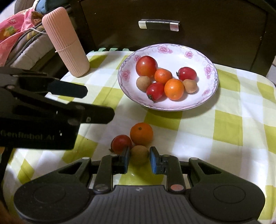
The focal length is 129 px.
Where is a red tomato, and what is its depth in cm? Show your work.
Location: (121, 143)
Edges: (110, 149), (131, 139)
Apparent size = sqrt((131 - 110)^2 + (149 - 139)^2) = 23 px
True size ≈ 3.3 cm
Distance from the camera = focal length * true size / apparent size = 129 * 3.3 / 23 = 18.5 cm
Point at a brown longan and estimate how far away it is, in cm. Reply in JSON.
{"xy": [139, 155], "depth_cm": 14.8}
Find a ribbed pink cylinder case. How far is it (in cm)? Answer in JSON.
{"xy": [66, 41], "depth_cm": 20.7}
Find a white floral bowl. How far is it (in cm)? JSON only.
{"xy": [198, 96], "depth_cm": 19.9}
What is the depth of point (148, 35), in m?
0.27
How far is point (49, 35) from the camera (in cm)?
18.2
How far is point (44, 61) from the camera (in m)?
0.28
